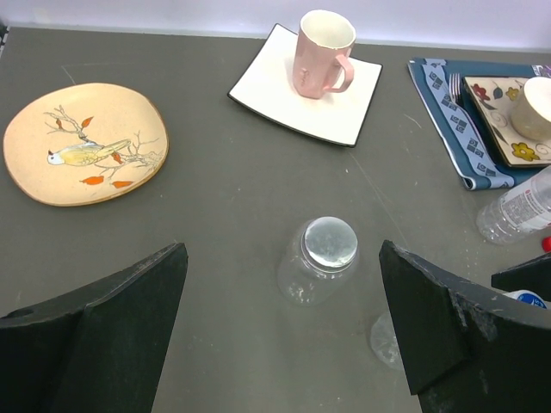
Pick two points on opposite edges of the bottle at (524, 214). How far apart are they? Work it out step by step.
Actual size: about 6.0 cm
Edge pixels: (510, 190), (535, 231)
Apparent size = sqrt((535 - 510)^2 + (231 - 190)^2) = 48 px
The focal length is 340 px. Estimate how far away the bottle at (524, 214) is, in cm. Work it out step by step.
Distance = focal length * actual size / apparent size = 340 * 6.0 / 48 = 42.5 cm
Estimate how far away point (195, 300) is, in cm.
39.6
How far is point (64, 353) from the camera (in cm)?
6.9
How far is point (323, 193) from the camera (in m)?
0.492
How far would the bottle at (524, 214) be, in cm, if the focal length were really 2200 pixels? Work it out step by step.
Distance = focal length * actual size / apparent size = 2200 * 6.0 / 48 = 275.0 cm
